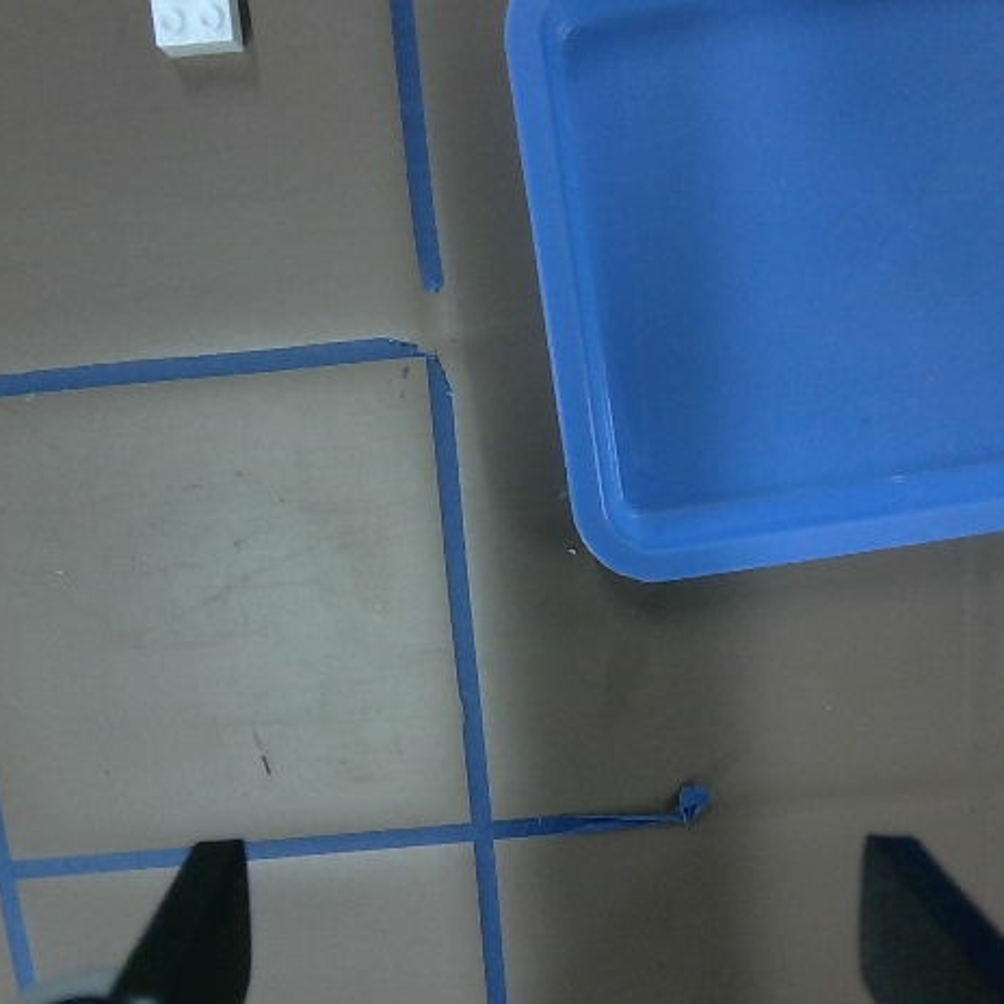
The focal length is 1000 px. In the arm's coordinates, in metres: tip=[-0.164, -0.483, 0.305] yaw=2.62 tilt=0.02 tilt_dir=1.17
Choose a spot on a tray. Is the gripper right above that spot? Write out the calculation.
Tray: at (849, 208)
Going straight down, the gripper lands at: (511, 521)
Gap right in the picture ≈ 0.150 m
Gap up in the picture ≈ 0.138 m
Picture right, in the arm's axes = (cos(yaw), sin(yaw)) = (cos(2.62), sin(2.62)) = (-0.867, 0.498)
Picture up, in the arm's axes = (-sin(yaw), cos(yaw)) = (-0.498, -0.867)
Move = gap right * picture right + gap up * picture up = 0.150 * (-0.867, 0.498) + 0.138 * (-0.498, -0.867) = (-0.199, -0.045) m
Target = tip + move = (-0.164, -0.483) + (-0.199, -0.045) = (-0.363, -0.528) m
Distance to move = sqrt((-0.199)^2 + (-0.045)^2) = 0.204 m
Lined up (within 0.02 m)? 0.204 >= 0.02, so no
